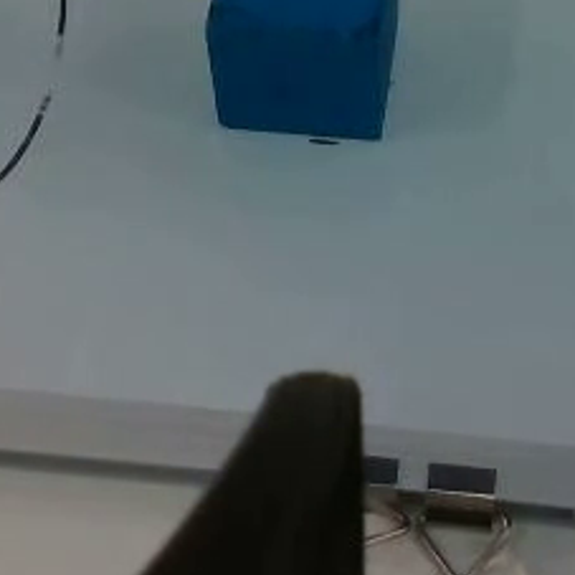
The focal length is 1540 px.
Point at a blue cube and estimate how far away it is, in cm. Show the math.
Position in the image: (305, 3)
Edge pixels: (208, 15), (393, 30)
Apparent span = sqrt((393 - 208)^2 + (30 - 15)^2) = 186 px
Actual span: about 5.2 cm
Depth = focal length * actual span / apparent span = 1540 * 5.2 / 186 = 43.1 cm
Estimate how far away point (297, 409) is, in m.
0.109
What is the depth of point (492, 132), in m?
0.467
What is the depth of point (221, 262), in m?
0.438
